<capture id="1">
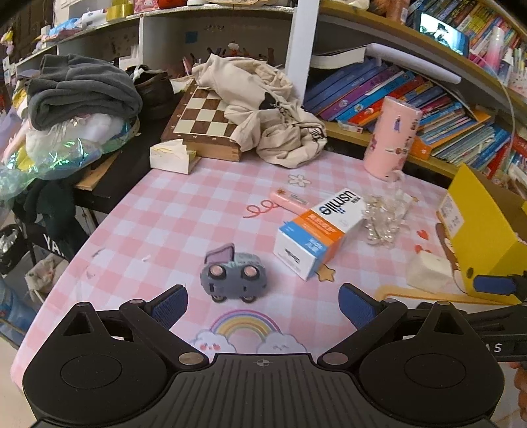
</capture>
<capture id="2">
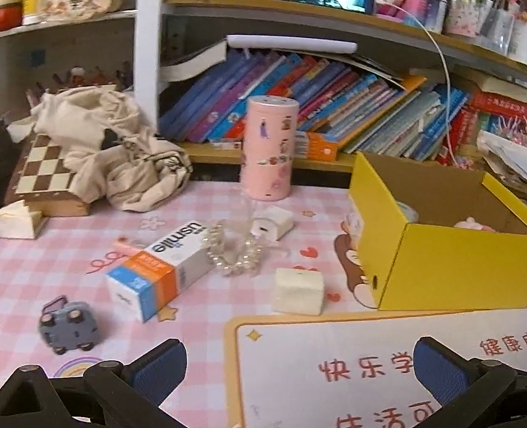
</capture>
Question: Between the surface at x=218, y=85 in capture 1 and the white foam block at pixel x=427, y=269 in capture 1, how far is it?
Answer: ~40.8 centimeters

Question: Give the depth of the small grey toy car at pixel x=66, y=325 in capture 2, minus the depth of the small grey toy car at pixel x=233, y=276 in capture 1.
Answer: 8.7 centimeters

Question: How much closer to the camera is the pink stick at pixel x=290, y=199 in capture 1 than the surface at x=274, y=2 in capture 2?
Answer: 21.1 centimeters

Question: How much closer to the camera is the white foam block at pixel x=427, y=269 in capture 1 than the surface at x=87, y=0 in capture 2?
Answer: 25.5 centimeters

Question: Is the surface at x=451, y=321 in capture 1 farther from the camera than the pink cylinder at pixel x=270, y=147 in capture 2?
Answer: No

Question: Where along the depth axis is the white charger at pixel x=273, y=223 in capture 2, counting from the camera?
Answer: ~49.8 centimeters

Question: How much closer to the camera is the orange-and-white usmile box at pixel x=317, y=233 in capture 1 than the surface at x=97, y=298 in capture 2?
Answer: 12.0 centimeters

